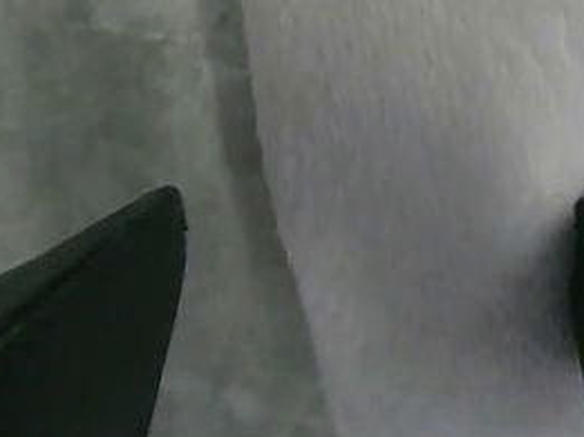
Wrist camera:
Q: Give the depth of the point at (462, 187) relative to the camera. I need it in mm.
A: 150
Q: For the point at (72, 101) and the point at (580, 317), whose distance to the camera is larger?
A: point at (72, 101)
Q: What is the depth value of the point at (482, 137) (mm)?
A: 145
